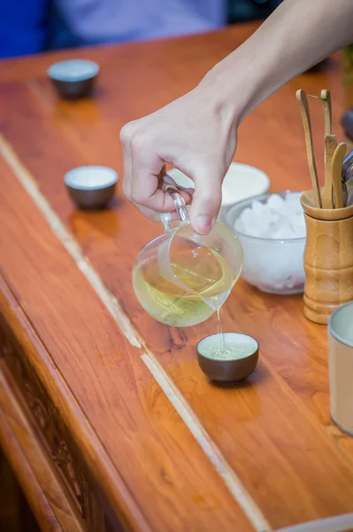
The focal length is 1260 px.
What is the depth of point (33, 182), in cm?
164.7
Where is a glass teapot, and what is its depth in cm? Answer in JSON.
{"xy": [186, 269], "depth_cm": 122.1}
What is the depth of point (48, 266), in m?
1.428
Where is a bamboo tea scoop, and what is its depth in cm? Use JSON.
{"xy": [309, 145], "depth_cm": 120.5}
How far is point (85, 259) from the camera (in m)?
1.439
